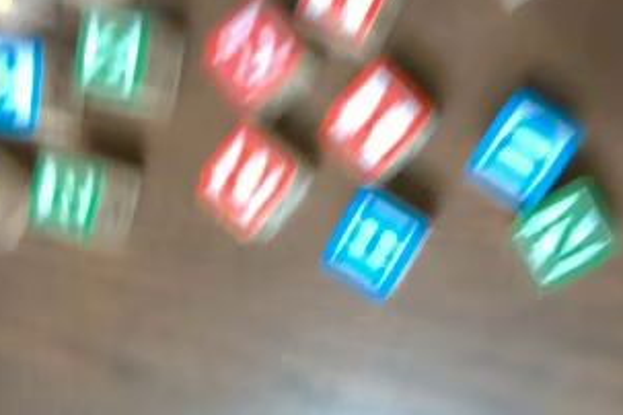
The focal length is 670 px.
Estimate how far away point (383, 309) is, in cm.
28.9
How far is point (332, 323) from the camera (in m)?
0.293
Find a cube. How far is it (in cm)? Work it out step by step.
Location: (379, 239)
Edges: (350, 283), (401, 201)
Span in pixels = √((401 − 350)² + (283 − 201)²) = 97 px
True span ≈ 3.7 cm
Distance from the camera = focal length × true span / span in pixels = 670 × 3.7 / 97 = 25.6 cm
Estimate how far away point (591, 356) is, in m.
0.279
